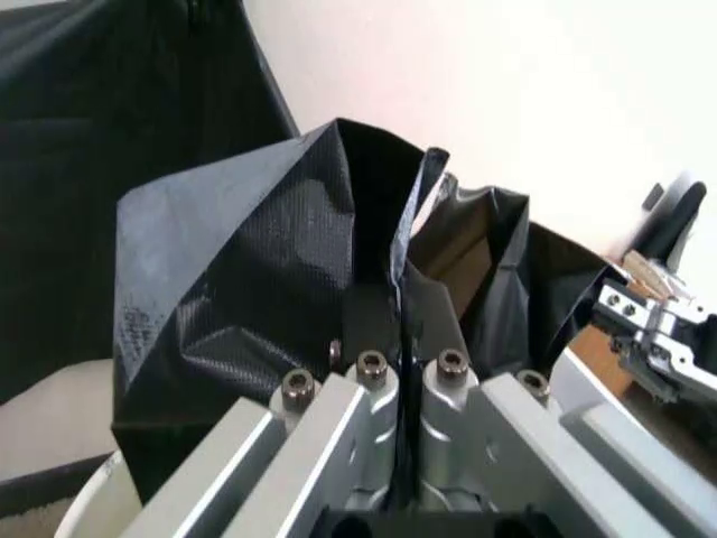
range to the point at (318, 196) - 0.13 metres
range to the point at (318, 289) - 0.13 metres
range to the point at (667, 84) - 1.09 metres
